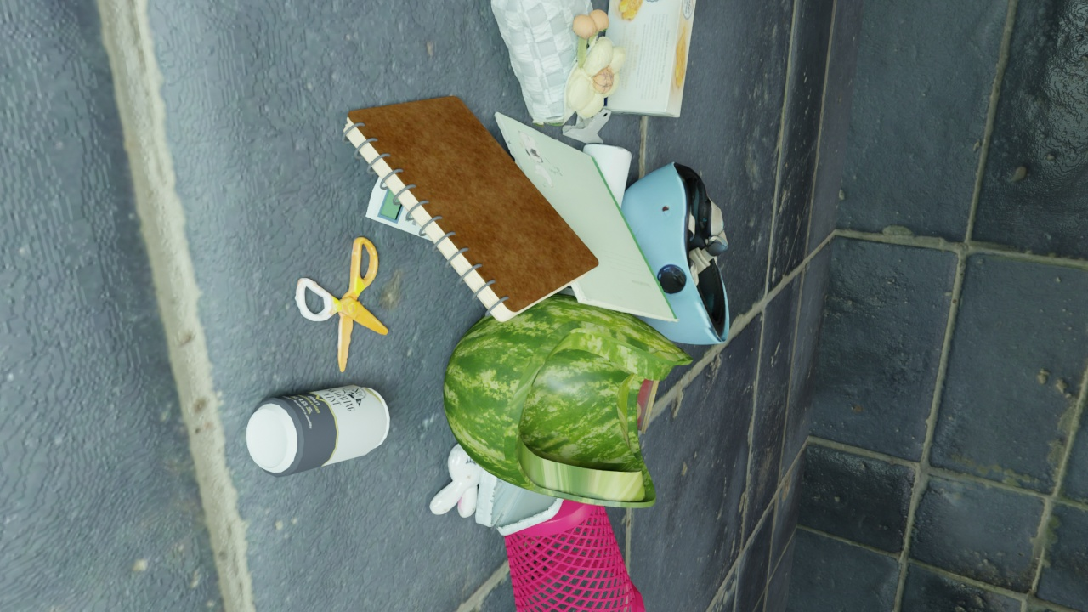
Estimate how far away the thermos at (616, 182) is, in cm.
103.6
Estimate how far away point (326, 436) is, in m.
0.64
